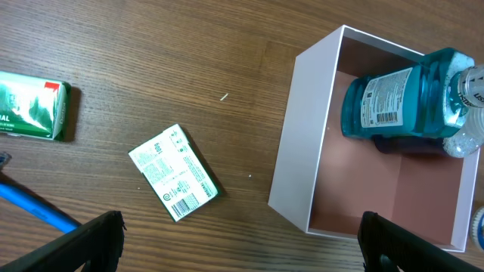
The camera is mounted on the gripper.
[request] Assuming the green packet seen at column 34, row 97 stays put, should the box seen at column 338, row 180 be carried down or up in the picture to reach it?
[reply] up
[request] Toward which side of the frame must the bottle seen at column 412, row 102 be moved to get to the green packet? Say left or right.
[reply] left
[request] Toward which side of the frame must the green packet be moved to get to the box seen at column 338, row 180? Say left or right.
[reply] right
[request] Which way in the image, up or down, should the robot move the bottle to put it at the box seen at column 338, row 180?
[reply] down
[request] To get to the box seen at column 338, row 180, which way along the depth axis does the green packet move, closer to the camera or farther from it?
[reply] farther
